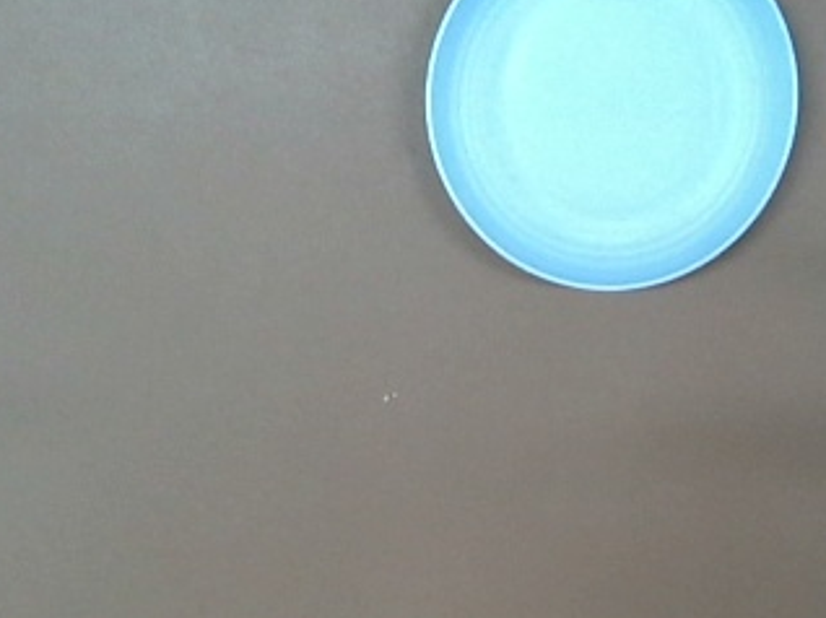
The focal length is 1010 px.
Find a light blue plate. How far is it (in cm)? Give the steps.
Pixel: (614, 58)
Edge pixels: (427, 98), (796, 98)
Apparent size = 796 − 427 = 369 px
Real size ≈ 19.9 cm
Depth = focal length × real size ÷ apparent size = 1010 × 19.9 ÷ 369 = 54.5 cm
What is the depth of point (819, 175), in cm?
57.0
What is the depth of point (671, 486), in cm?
62.4
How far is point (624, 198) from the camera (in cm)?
57.0
